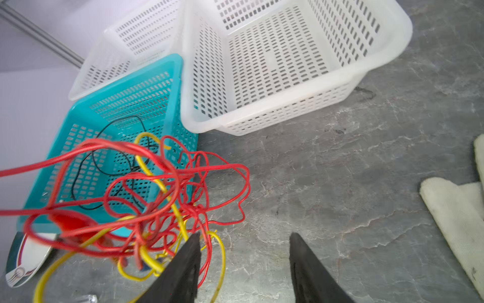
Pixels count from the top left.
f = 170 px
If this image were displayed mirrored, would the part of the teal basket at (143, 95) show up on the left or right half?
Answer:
Right.
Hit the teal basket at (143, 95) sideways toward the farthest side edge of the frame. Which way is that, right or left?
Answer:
Right.
